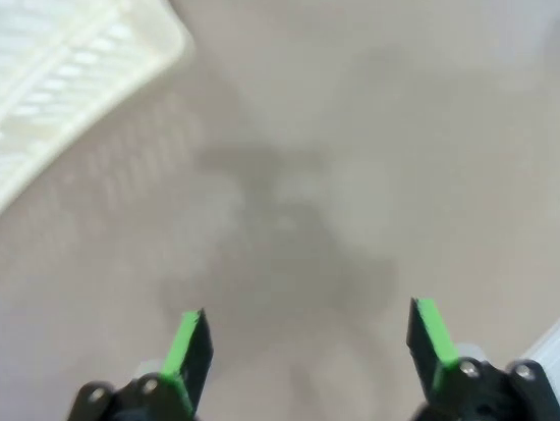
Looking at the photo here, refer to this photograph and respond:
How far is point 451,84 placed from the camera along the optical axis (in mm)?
240

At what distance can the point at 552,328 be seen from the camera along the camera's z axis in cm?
26.6

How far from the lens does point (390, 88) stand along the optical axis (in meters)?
0.238

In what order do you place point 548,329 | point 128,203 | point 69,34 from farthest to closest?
point 548,329 > point 128,203 > point 69,34

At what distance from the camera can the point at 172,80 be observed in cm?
23.0

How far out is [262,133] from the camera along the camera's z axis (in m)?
0.236

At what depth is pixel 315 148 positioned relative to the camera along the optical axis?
0.782ft

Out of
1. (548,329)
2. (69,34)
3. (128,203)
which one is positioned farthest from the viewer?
(548,329)

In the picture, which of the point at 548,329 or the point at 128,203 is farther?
the point at 548,329

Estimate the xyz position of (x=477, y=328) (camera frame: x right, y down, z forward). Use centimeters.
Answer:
(15.9, 9.5, 25.8)

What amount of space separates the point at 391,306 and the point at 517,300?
12.0cm

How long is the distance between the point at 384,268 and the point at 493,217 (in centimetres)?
9.7

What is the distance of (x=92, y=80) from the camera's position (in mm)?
177

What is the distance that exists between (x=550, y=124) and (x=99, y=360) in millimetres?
408

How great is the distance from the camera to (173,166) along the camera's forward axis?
0.234 metres

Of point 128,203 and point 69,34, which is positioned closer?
point 69,34

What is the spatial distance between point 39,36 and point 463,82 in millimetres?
266

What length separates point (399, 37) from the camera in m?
0.235

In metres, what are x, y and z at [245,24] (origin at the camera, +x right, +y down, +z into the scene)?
(-0.024, -0.127, 0.230)

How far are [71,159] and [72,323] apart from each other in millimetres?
119

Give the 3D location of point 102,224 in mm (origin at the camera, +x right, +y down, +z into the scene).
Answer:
(-122, 9, 233)

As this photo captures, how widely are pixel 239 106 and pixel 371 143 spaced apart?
90 mm

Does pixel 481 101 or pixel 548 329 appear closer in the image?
pixel 481 101
